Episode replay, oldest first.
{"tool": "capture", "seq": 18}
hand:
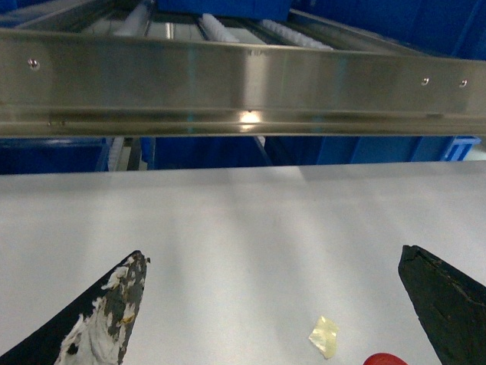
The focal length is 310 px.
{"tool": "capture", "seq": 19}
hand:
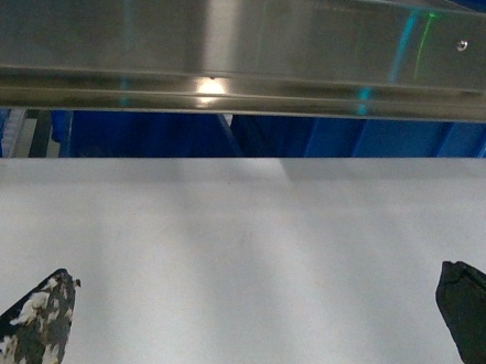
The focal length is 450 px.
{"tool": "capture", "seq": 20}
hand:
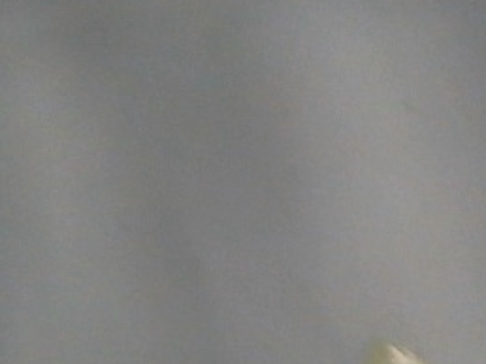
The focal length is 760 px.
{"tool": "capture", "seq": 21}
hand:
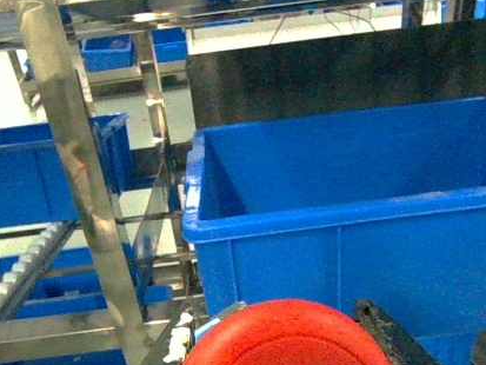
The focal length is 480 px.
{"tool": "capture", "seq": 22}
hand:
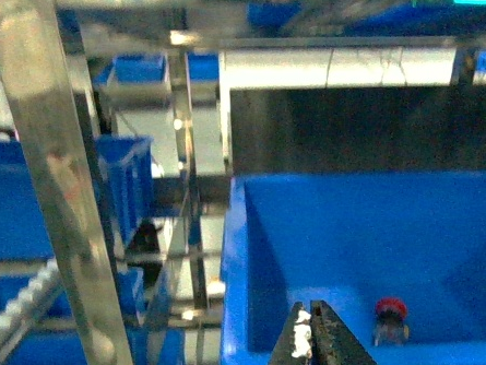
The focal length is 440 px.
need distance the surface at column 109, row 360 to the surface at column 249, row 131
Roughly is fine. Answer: 309mm
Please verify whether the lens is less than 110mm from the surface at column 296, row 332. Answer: yes
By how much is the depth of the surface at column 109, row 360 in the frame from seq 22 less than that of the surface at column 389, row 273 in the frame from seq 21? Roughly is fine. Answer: 82mm
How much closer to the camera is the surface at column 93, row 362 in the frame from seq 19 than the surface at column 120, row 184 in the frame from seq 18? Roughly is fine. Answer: 123mm
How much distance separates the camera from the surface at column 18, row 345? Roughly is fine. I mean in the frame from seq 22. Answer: 580mm
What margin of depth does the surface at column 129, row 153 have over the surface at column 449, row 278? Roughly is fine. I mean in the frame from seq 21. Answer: 685mm
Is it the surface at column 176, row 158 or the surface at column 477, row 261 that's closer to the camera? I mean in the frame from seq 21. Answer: the surface at column 477, row 261
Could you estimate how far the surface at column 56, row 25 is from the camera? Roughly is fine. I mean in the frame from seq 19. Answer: 289mm
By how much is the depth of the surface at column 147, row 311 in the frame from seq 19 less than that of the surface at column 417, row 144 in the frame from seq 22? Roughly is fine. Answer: 248mm
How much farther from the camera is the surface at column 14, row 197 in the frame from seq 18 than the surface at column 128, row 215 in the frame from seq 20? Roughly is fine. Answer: 139mm
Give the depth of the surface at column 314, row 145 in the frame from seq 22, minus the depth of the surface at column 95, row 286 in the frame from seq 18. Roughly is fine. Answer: 474mm
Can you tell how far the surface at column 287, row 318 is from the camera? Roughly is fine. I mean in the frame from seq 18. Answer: 287mm
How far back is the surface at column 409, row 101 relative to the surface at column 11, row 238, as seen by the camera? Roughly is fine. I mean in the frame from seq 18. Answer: 52mm
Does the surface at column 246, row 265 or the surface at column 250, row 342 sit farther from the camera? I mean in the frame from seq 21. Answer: the surface at column 246, row 265
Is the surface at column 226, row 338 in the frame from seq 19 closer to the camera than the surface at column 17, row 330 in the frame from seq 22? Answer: yes
